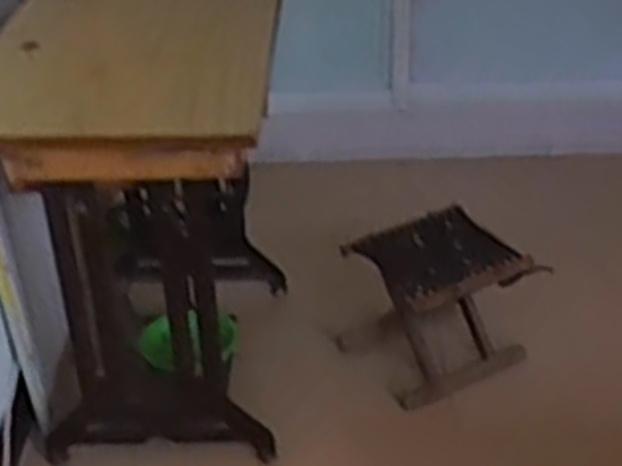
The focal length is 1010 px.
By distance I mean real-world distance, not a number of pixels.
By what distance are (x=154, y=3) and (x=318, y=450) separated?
882 millimetres

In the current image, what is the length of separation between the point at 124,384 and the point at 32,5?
673 millimetres

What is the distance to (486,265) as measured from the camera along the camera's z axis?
2.03 meters

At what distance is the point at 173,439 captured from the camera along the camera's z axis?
1.88 meters

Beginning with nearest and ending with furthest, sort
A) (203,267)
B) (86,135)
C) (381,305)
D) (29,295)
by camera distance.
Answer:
(86,135), (203,267), (29,295), (381,305)

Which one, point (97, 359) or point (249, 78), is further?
point (97, 359)

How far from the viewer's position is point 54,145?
1364 millimetres

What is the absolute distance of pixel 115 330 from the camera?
5.670 feet

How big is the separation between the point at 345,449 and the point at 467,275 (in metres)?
0.42

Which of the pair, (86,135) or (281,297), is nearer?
(86,135)

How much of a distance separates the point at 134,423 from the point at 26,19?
28.77 inches

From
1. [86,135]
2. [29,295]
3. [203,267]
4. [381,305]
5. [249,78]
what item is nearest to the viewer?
[86,135]

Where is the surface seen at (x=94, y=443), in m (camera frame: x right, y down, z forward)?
(-0.400, 0.390, 1.897)

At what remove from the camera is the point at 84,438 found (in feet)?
6.15

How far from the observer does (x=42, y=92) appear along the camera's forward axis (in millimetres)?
1425

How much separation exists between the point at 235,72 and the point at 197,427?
692mm

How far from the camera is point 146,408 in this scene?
182.3cm

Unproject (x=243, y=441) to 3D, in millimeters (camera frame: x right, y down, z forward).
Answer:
(-124, 387, 1874)

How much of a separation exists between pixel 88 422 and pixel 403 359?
648 mm

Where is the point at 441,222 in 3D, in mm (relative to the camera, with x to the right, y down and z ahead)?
(284, -22, 2177)

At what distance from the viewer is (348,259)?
2.13 meters

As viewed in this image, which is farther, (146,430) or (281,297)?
(281,297)

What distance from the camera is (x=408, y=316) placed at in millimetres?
2067
